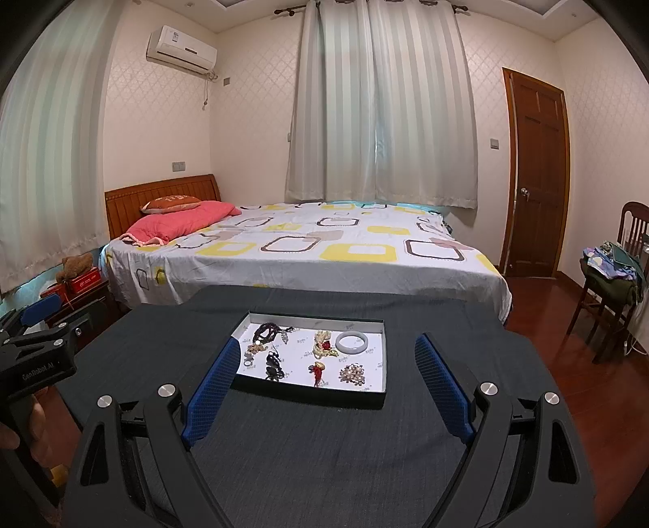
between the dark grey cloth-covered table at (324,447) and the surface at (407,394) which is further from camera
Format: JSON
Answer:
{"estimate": "surface at (407,394)"}
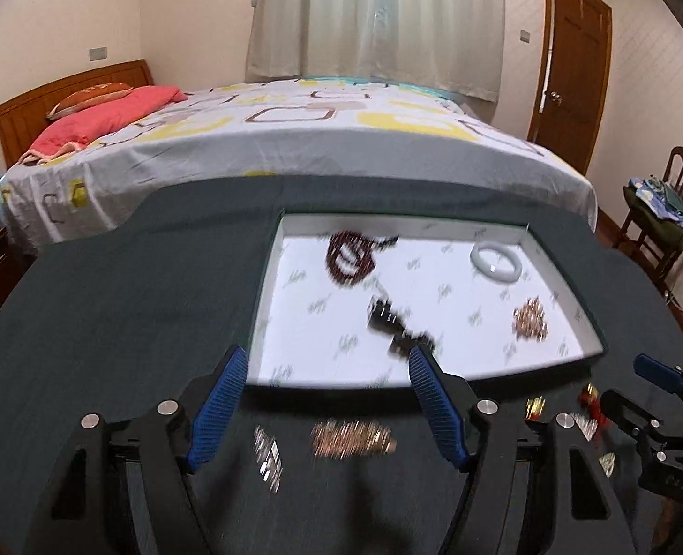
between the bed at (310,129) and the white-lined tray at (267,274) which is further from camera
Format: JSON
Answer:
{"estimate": "bed"}
